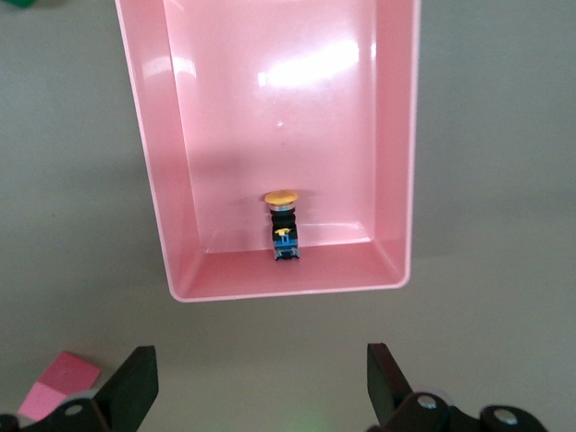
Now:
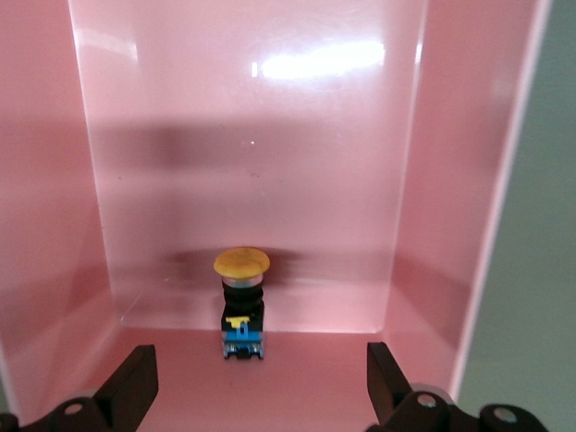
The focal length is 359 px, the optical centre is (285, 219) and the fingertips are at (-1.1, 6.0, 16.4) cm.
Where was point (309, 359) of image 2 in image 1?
[327, 257]
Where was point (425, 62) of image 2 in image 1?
[378, 60]
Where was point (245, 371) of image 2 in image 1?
[289, 265]
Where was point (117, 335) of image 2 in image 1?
[205, 257]
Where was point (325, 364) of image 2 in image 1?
[338, 259]
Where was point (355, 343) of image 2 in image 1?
[356, 248]
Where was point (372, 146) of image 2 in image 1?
[353, 119]
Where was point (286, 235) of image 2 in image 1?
[306, 180]
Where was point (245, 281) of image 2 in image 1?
[285, 206]
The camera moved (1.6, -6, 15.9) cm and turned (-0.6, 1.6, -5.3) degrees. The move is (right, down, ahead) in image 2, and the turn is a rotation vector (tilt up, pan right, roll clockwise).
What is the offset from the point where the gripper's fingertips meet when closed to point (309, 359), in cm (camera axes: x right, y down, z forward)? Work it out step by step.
Match in image 1: (327, 257)
Lens distortion: small
Corrected for the turn = (327, 257) rotated by (0.6, -1.6, 5.3) degrees = (313, 256)
Shift in y = 256 - 359 = -103 px
Pixels from centre = 256 - 219 = 37 px
Depth = (focal length · move down - pixels from centre · move ahead) / shift = (359 · (-6) - 37 · 15.9) / (-103) = (-2154 - 588.3) / (-103) = -2742.3 / (-103) = 26.6 cm
Right of the camera = (x - centre x) · depth / focal length = (309 - 285) · 26.6 / 359 = 1.8 cm
Down from the camera = (y - centre y) · depth / focal length = (359 - 219) · 26.6 / 359 = 10.4 cm
Offset = (right, down, depth) - fingertips = (1.8, 10.4, 26.6) - (-1.1, 6.0, 16.4) = (2.9, 4.4, 10.2) cm
Would the fingertips close on that exact spot? no
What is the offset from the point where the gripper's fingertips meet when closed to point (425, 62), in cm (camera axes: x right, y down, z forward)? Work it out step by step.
Match in image 1: (378, 60)
Lens distortion: small
Corrected for the turn = (378, 60) rotated by (0.6, -1.6, 5.3) degrees = (382, 65)
Shift in x = 382 - 425 = -43 px
Pixels from centre = 382 - 285 = 97 px
Depth = (focal length · move right - pixels from centre · move ahead) / shift = (359 · 1.6 - 97 · 15.9) / (-43) = (574.4 - 1542.3) / (-43) = -967.9 / (-43) = 22.5 cm
Right of the camera ≈ 8.9 cm
Down from the camera ≈ -10.0 cm
Offset = (right, down, depth) - fingertips = (8.9, -10.0, 22.5) - (-1.1, 6.0, 16.4) = (10.0, -16.0, 6.1) cm
Would the fingertips close on that exact spot? no
